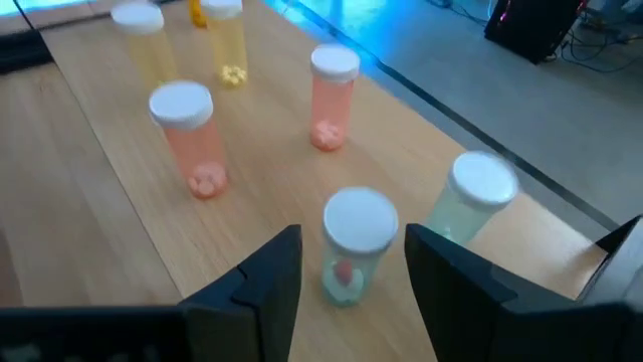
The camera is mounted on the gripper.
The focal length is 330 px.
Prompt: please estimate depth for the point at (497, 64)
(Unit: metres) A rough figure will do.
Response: Looks like 2.18 m.

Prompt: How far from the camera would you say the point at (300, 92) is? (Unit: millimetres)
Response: The point at (300, 92) sits about 259 mm away.

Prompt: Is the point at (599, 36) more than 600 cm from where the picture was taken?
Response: no

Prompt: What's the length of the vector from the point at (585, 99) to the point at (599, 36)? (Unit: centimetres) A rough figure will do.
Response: 81 cm

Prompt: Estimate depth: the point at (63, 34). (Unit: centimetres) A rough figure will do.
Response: Looks like 27 cm.

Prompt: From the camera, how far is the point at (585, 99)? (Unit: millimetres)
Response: 2011 mm or so.

